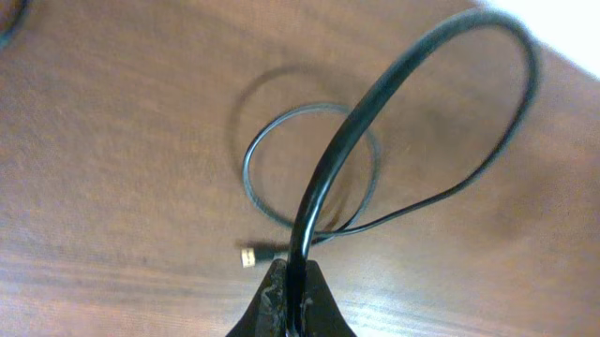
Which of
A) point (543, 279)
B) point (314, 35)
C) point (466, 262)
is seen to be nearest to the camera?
point (314, 35)

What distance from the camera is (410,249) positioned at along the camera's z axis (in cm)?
37.3

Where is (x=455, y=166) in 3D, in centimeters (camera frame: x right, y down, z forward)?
(19.8, -0.3, 38.8)

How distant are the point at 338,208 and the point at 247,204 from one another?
0.101 m

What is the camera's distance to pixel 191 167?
0.288 metres

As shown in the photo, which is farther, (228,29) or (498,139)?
(498,139)

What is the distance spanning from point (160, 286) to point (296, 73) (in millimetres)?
248

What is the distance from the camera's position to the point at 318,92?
323 mm

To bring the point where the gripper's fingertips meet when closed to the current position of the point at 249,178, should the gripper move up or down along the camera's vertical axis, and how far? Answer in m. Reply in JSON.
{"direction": "up", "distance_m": 0.024}

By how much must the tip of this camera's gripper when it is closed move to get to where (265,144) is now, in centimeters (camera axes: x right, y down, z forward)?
(-3.4, -5.8, 21.4)

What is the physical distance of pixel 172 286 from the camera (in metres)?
0.288

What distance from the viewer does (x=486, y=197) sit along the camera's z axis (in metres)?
0.408

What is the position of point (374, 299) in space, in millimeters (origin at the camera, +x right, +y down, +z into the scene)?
(88, 155, 361)

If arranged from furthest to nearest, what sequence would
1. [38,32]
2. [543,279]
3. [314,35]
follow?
[543,279] → [314,35] → [38,32]

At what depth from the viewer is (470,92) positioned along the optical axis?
38.8 cm

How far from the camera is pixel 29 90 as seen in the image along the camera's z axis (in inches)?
9.63

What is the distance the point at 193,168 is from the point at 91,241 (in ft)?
0.351

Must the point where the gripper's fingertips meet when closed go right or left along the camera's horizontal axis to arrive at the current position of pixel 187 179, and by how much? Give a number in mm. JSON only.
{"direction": "left", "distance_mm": 106}

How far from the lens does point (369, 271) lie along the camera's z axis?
35.7cm

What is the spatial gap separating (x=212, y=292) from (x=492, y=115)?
408 mm

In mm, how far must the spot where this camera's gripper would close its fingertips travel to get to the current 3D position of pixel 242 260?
228

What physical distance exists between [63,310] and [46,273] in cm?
3.5

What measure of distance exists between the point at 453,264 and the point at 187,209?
337 millimetres

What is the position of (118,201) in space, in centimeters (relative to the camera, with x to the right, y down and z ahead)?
(-16.2, 2.9, 27.0)

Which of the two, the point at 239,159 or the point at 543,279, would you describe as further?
the point at 543,279

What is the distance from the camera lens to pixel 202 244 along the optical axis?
295 mm

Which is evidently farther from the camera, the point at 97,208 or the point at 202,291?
the point at 202,291
